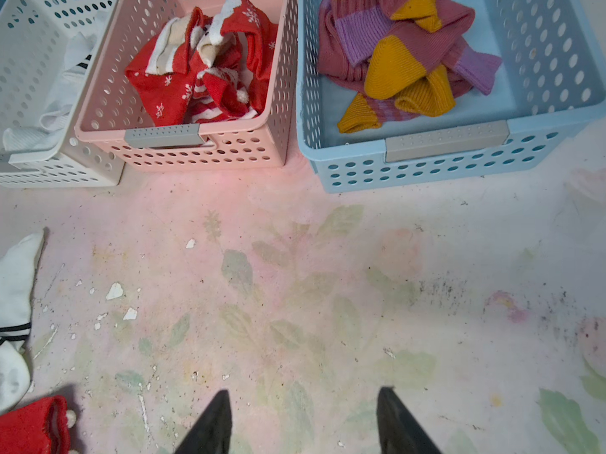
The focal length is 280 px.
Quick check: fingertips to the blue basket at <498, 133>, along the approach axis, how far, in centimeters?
14.3cm
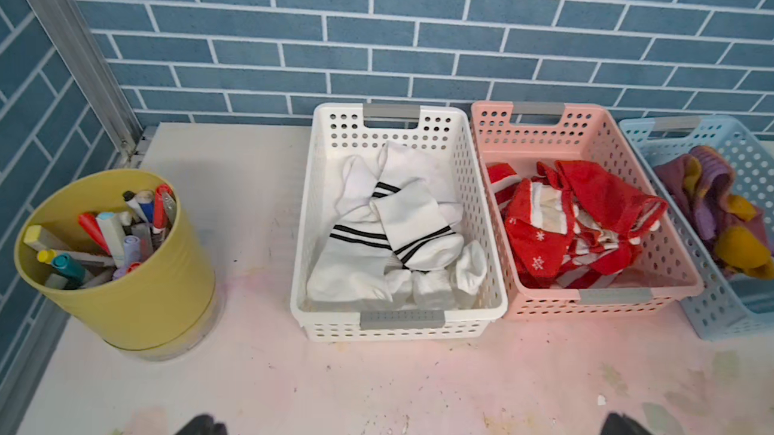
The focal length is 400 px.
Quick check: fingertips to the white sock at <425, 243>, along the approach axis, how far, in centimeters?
35.8cm
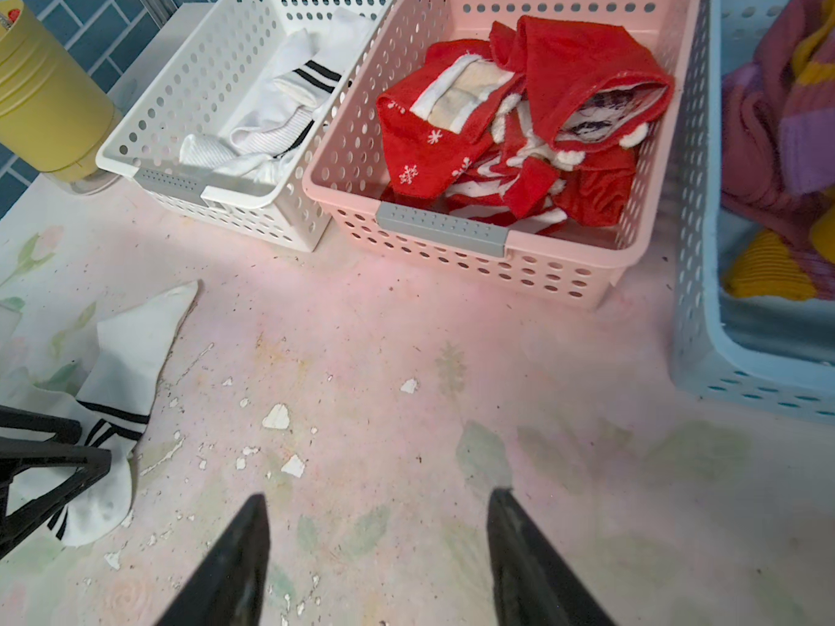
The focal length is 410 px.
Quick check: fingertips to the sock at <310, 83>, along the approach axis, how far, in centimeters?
42.0cm
